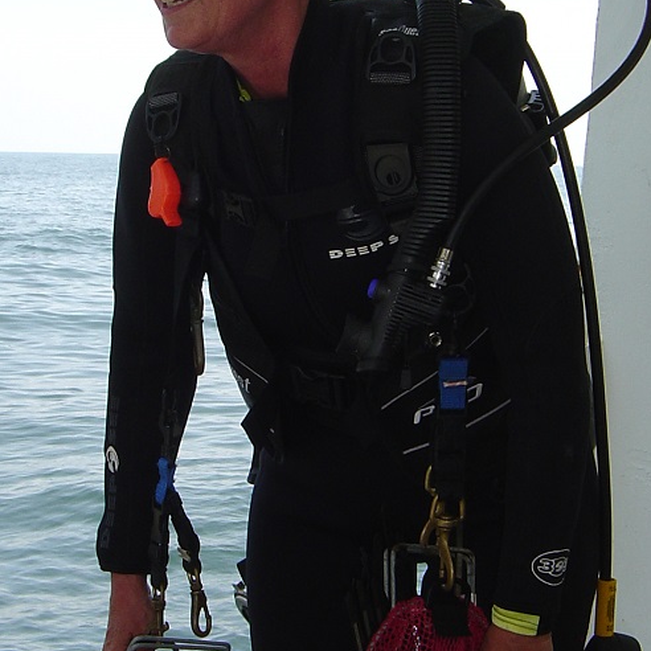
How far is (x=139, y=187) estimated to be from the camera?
4.66ft

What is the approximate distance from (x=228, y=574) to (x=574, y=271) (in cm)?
327

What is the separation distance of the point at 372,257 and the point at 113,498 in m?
0.45

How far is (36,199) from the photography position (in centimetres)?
2288

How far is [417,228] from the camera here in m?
1.21

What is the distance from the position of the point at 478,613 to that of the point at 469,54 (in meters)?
0.60

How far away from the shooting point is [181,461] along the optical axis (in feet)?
18.2

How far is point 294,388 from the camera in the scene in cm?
139

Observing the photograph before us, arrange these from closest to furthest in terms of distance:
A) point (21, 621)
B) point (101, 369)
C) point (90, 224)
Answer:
point (21, 621), point (101, 369), point (90, 224)

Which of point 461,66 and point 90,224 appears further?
point 90,224

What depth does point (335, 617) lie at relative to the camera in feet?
4.67

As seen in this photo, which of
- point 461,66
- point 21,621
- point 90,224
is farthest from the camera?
point 90,224

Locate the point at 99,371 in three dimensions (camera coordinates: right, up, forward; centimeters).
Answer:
(-139, -28, 758)

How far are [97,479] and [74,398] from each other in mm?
1582

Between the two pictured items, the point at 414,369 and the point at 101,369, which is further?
the point at 101,369

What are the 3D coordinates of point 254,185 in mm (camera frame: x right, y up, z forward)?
(-78, 155, 1345)

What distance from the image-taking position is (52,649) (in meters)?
3.67

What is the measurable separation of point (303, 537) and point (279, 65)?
1.80ft

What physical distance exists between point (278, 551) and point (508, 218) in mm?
498

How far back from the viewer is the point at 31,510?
488cm

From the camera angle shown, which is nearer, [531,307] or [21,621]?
[531,307]

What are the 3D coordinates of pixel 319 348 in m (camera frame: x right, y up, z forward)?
(-0.01, -0.03, 1.37)

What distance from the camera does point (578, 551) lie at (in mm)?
1401
